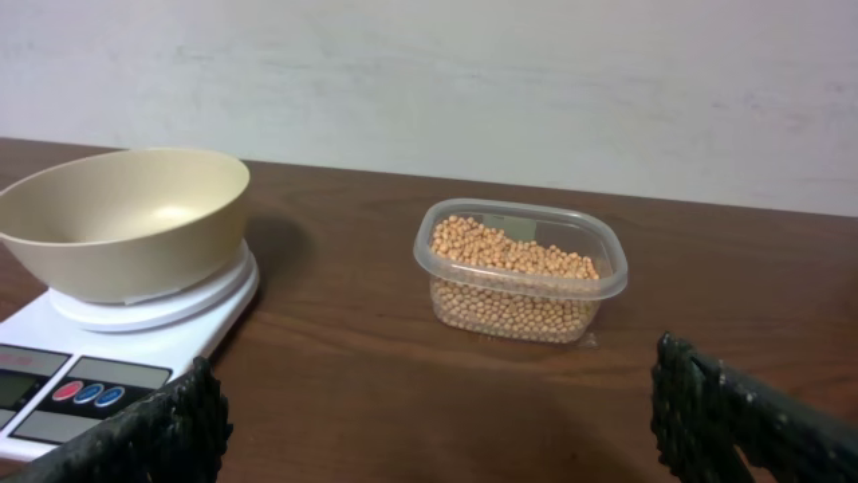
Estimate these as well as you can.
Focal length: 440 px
What distance lies between the small white digital scale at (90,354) and the tips of the gripper, in centimeters?
29.6 cm
Fingertips to the display, what's the distance, in centimeters?
31.0 cm
Is the separation between the bowl at (124,220) and the tool tip below 20 cm? True or false?
False
